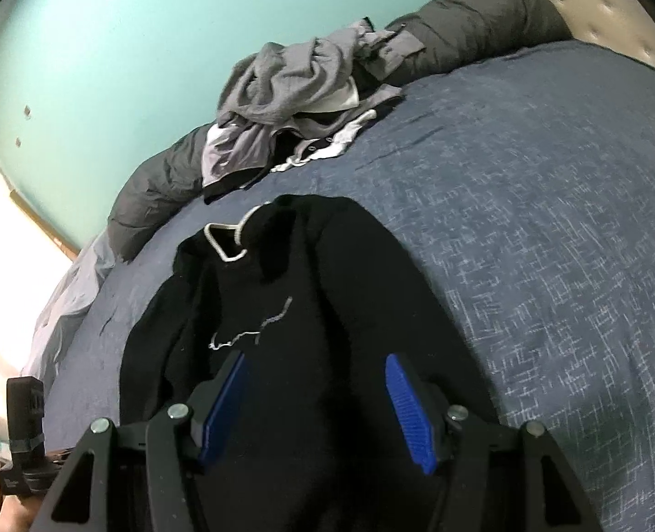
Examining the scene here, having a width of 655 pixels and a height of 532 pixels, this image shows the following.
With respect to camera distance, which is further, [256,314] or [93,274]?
[93,274]

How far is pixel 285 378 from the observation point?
18.7cm

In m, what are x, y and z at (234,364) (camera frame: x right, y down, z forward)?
(-0.036, 0.037, 0.099)

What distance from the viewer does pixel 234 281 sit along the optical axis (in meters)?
0.31

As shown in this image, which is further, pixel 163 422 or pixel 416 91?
pixel 416 91

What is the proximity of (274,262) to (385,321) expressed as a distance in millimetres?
140

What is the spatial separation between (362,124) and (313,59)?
18.2 cm

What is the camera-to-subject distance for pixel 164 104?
0.92 m

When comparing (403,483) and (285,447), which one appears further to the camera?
(285,447)

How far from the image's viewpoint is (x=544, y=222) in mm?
184

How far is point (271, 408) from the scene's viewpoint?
174 mm

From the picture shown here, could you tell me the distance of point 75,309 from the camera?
2.658 ft

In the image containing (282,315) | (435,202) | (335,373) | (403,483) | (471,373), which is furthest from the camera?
(435,202)

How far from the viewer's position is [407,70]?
1.863 ft

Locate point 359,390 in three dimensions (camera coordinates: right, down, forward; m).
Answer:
(0.020, 0.076, 0.161)

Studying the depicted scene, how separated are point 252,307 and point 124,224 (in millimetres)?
878

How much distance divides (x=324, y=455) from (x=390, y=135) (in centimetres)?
46.3

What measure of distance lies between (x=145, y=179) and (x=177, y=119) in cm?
37.4

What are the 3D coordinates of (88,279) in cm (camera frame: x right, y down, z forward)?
(-108.5, 4.1, 94.6)

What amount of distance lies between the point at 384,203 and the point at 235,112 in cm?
40.7

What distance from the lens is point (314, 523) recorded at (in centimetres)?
10.6

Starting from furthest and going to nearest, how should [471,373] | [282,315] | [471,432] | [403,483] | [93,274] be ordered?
[93,274]
[282,315]
[471,373]
[403,483]
[471,432]

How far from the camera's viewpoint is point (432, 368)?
145 mm
